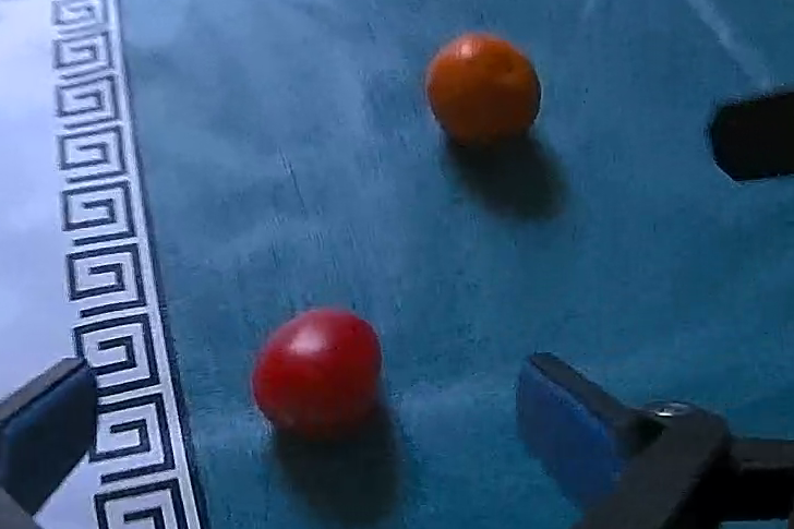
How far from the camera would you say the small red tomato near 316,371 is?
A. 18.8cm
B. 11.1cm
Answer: A
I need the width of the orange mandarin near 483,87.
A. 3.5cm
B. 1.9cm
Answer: A
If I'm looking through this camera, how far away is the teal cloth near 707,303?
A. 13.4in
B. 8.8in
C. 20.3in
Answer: B
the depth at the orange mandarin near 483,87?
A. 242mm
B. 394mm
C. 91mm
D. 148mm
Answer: A
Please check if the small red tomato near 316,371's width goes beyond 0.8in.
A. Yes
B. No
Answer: A
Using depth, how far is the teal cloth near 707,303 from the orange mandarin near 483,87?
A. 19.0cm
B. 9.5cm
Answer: B
